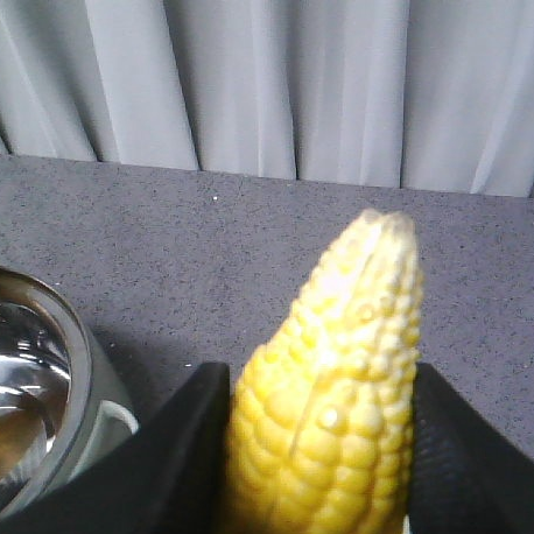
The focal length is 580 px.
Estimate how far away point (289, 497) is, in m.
0.097
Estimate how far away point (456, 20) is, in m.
0.587
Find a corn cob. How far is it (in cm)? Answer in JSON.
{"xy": [320, 436], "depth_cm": 9.6}
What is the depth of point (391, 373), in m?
0.102
